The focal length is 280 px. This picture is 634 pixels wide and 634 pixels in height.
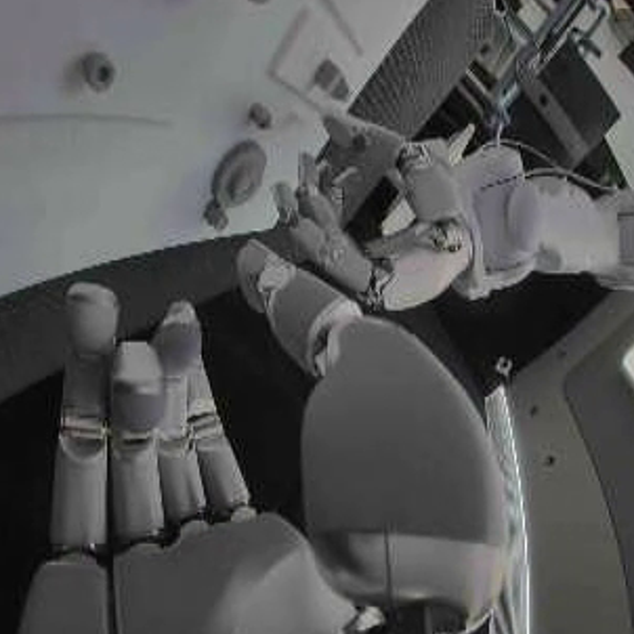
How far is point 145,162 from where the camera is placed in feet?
0.531

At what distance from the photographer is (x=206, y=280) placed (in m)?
0.368

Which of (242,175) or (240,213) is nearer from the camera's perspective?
(242,175)

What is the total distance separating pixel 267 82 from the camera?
20.1 centimetres

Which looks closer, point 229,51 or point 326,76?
point 229,51

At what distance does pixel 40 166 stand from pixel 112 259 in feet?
0.336

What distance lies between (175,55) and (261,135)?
126 millimetres

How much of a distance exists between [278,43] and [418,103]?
426 mm

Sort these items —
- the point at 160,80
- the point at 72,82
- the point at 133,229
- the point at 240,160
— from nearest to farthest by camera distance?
the point at 72,82, the point at 160,80, the point at 133,229, the point at 240,160

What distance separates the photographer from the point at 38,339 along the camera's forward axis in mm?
169

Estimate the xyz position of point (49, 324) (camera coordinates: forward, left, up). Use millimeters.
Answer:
(173, 232, 1)

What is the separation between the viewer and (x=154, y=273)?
25.9 cm

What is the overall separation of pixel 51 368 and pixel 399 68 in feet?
1.722

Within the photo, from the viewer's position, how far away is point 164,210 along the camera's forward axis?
8.24 inches

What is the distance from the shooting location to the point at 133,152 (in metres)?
0.147

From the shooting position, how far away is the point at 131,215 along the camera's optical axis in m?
0.181

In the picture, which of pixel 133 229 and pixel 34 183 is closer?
pixel 34 183

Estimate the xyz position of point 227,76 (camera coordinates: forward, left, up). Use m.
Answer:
(0.169, 0.056, 0.139)

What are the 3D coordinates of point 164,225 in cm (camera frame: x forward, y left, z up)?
(22.2, 13.2, 6.8)

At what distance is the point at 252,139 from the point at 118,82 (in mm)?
143

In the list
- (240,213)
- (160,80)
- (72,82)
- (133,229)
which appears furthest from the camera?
(240,213)

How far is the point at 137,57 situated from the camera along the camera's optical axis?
10.5 cm

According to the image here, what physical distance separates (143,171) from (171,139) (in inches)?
1.04
